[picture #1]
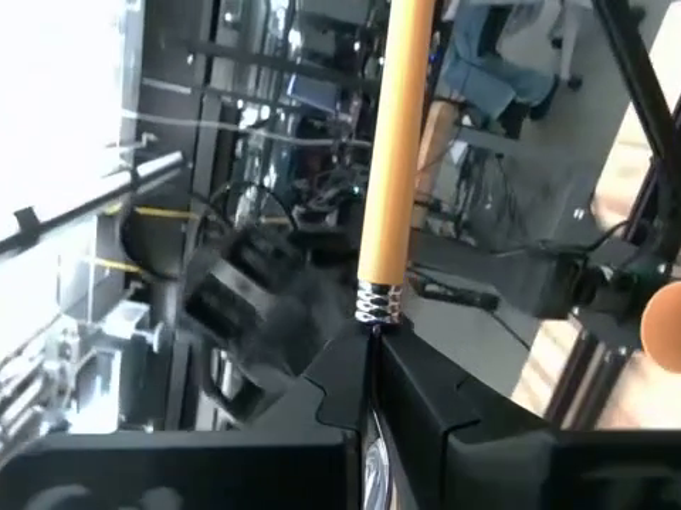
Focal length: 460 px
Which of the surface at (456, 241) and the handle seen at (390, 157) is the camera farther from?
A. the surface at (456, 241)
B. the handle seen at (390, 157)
A
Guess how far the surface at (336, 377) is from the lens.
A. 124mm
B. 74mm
B
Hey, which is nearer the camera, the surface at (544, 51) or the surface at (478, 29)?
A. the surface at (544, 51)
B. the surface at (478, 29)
B
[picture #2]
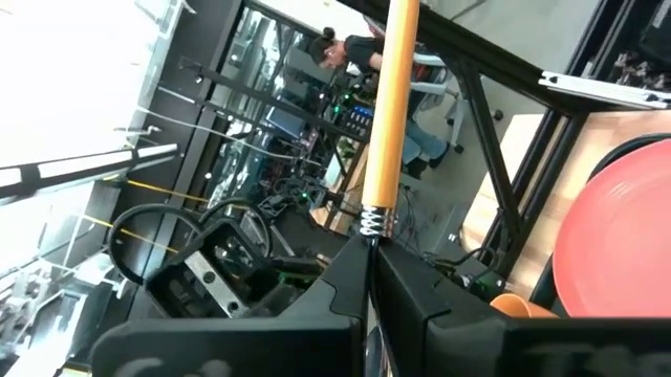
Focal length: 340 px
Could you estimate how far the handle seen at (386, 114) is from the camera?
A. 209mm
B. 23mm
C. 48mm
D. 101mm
D
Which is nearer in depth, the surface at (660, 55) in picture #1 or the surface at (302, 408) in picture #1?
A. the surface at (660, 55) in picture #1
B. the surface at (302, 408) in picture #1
B
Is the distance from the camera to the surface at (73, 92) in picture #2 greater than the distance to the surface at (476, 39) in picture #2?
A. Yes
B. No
A
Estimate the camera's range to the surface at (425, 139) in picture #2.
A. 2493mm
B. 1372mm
A
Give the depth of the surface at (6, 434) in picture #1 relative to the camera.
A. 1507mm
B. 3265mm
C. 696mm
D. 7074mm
B
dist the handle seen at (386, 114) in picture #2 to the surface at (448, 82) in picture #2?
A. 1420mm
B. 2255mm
B
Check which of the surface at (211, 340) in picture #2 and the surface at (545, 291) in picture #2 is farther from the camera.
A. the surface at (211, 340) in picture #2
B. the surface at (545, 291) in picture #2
B
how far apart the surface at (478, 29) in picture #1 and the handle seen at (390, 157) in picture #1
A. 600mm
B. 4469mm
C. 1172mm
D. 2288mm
D
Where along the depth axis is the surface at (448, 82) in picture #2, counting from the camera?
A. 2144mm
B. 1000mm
A
